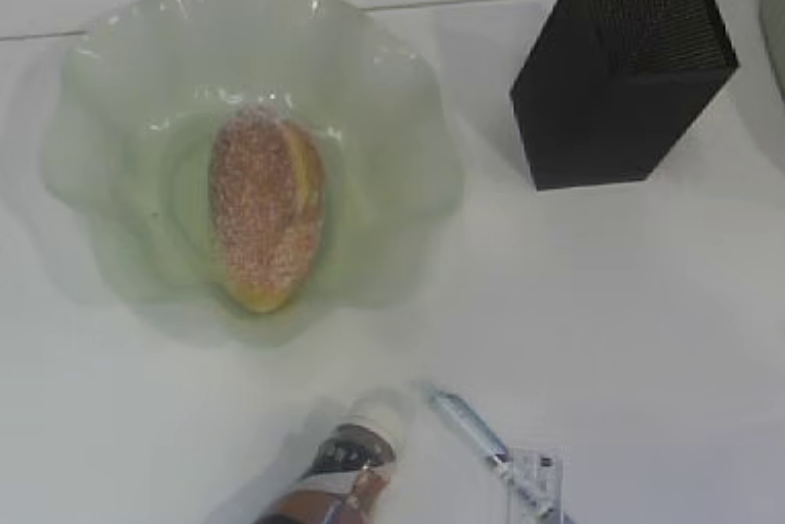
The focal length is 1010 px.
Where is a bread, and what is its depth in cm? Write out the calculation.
Position in the image: (264, 171)
Opposite edges: (266, 109), (266, 311)
Span in the image = 311 − 109 = 202 px
Real span ≈ 10.6 cm
Depth = focal length × real span ÷ span in the image = 1010 × 10.6 ÷ 202 = 53.0 cm
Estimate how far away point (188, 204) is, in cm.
56.7
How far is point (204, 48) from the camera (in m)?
0.574
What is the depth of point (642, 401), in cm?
56.2
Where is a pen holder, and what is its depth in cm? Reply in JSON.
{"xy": [629, 58], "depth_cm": 51.2}
